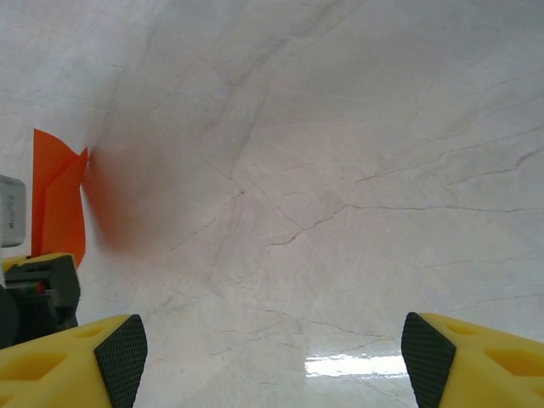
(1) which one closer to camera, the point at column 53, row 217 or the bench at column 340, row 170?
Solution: The bench at column 340, row 170
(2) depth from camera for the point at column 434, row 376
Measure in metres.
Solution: Approximately 0.077 metres
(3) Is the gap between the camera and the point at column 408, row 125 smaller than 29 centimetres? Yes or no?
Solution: Yes
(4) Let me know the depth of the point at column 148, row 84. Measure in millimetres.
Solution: Approximately 306 millimetres
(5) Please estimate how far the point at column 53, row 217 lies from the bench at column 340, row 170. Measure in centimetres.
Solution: Approximately 25.4 centimetres
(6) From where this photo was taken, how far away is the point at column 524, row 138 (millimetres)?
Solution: Approximately 162 millimetres
